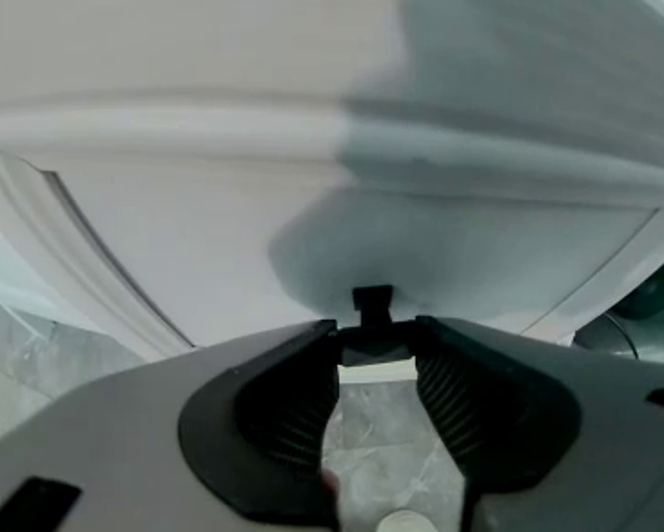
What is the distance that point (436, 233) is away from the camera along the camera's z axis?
0.278 feet

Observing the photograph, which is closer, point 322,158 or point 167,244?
point 322,158

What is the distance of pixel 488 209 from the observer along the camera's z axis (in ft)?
0.249

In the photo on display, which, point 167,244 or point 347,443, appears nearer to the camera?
point 167,244

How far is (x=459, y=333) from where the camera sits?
0.080 m

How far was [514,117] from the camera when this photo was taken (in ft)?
0.162

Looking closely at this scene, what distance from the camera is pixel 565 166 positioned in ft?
0.199

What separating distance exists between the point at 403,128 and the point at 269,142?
0.030m

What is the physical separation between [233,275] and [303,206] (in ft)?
0.149

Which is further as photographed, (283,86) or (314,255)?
(314,255)

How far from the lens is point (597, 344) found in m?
0.518

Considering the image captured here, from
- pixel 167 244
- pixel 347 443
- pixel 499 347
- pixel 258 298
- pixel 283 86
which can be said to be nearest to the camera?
pixel 283 86

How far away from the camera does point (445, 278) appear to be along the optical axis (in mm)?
104

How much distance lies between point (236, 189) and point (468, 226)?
0.235 ft

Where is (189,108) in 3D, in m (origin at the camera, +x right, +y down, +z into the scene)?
(-0.031, -0.031, 0.048)

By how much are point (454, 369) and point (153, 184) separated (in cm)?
10.1

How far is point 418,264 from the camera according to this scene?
0.318ft

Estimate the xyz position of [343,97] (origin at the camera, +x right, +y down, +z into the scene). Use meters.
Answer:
(0.002, -0.033, 0.047)

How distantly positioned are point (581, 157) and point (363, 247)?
3.00 inches

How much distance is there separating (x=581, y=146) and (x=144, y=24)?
0.113 metres

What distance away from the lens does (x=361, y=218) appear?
78mm

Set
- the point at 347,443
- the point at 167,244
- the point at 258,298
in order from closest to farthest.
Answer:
1. the point at 167,244
2. the point at 258,298
3. the point at 347,443

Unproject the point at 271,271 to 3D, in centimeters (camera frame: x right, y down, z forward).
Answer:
(-2.2, 0.2, 9.9)
